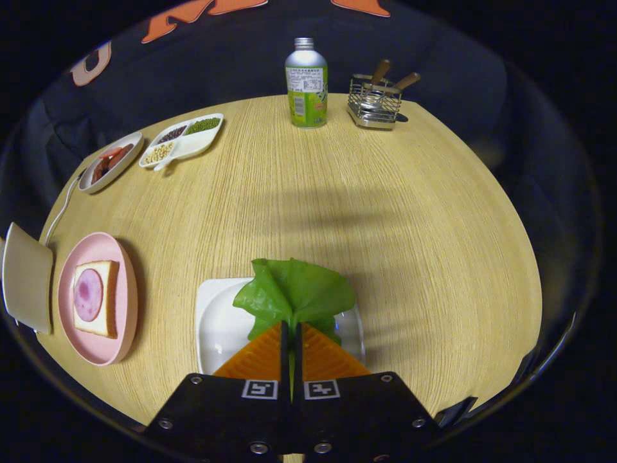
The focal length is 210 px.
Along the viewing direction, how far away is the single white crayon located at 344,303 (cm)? can't see any single white crayon
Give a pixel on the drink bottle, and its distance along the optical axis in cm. 306,83, 22.9 cm
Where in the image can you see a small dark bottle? not in the image
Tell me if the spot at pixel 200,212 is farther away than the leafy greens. yes
